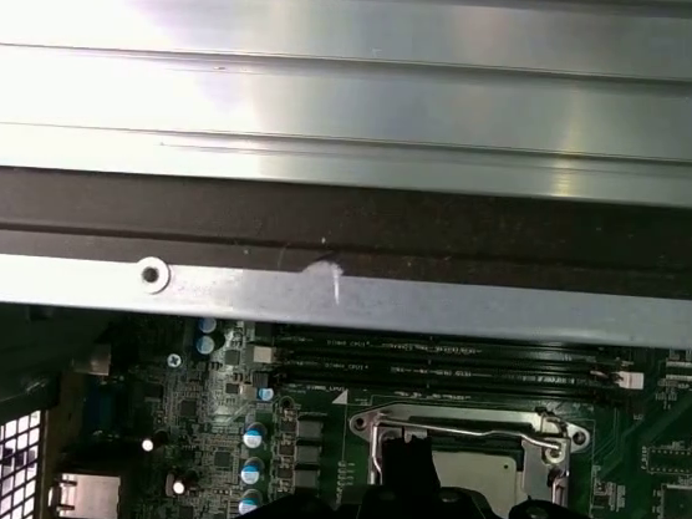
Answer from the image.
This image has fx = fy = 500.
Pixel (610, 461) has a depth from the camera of 20.8 cm.
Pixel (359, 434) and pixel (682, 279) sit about 16.7 cm from each other.
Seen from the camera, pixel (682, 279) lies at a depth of 6.4 cm.
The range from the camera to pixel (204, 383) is 21.4 cm.
